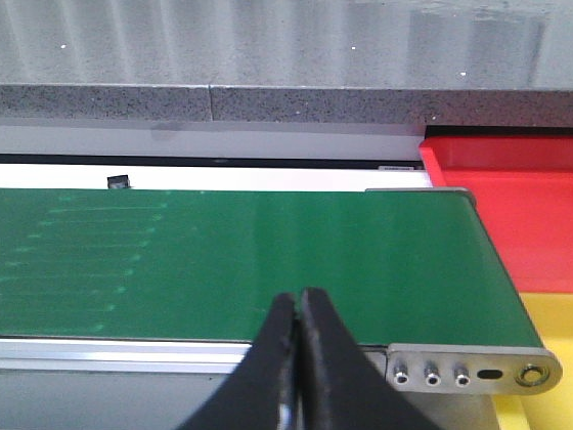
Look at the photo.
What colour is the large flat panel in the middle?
The large flat panel is dark green.
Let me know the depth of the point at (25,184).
21.2 inches
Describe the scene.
A large flat green surface with a silver metal edge fills the middle of the view, with red and yellow tray-like areas to its right. A small black item sits near its back edge, and a speckled grey stone-like ledge runs across the background. The dark, blurry tip of the gripper shows at the bottom.
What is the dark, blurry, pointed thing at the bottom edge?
Gripper
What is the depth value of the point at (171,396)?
10.6 inches
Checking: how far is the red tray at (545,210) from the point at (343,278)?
11.2 inches
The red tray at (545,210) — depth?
18.6 inches
